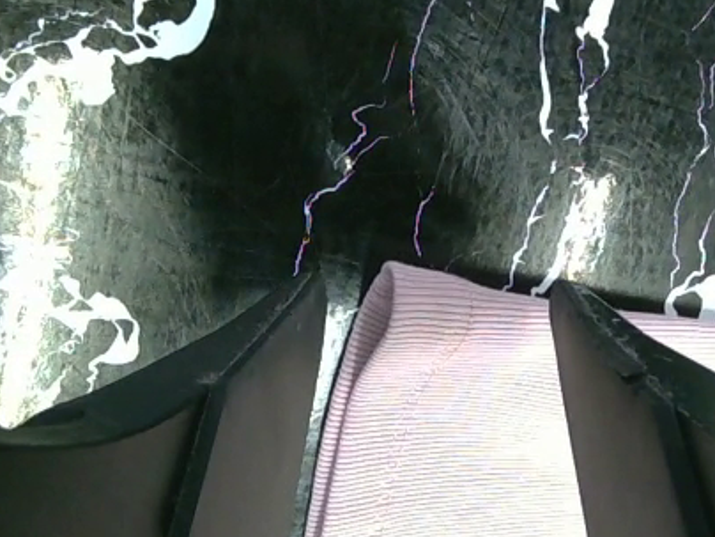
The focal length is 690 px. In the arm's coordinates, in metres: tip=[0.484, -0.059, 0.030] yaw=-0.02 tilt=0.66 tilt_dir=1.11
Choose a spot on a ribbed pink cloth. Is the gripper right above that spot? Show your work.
Ribbed pink cloth: at (446, 513)
Where the gripper would land: (423, 276)
Offset right in the picture ≈ 0.009 m
Offset up in the picture ≈ -0.073 m
Picture right, in the arm's axes = (cos(yaw), sin(yaw)) = (cos(-0.02), sin(-0.02)) = (1.000, -0.020)
Picture up, in the arm's axes = (-sin(yaw), cos(yaw)) = (0.020, 1.000)
Move = offset right × picture right + offset up × picture up = 0.009 × (1.000, -0.020) + (-0.073) × (0.020, 1.000) = (0.008, -0.073) m
New position = tip + move = (0.484, -0.059) + (0.008, -0.073) = (0.492, -0.132) m
Distance to move = √(0.008² + (-0.073)²) = 0.073 m
Lined up (within 0.02 m)? 0.073 ≥ 0.02, so no
